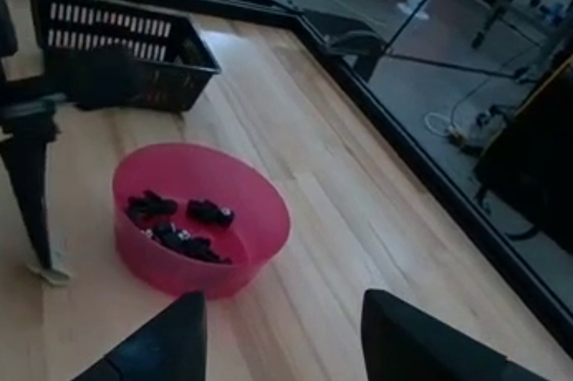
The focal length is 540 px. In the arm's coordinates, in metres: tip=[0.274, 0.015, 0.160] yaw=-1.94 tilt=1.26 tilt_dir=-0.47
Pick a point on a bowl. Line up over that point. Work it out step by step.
Bowl: at (259, 234)
Spot straight below the gripper: below the image
Error right in the image ≈ 0.059 m
Error up in the image ≈ 0.221 m
Image right, in the arm's axes = (cos(yaw), sin(yaw)) = (cos(-1.94), sin(-1.94)) = (-0.361, -0.933)
Image up, in the arm's axes = (-sin(yaw), cos(yaw)) = (0.933, -0.361)
Move = error right × image right + error up × image up = 0.059 × (-0.361, -0.933) + 0.221 × (0.933, -0.361) = (0.185, -0.135) m
Goal = tip + move = (0.274, 0.015) + (0.185, -0.135) = (0.459, -0.120) m
Length of the move = √(0.185² + (-0.135)²) = 0.229 m
Lined up before moving (within 0.02 m)? 0.229 ≥ 0.02, so no
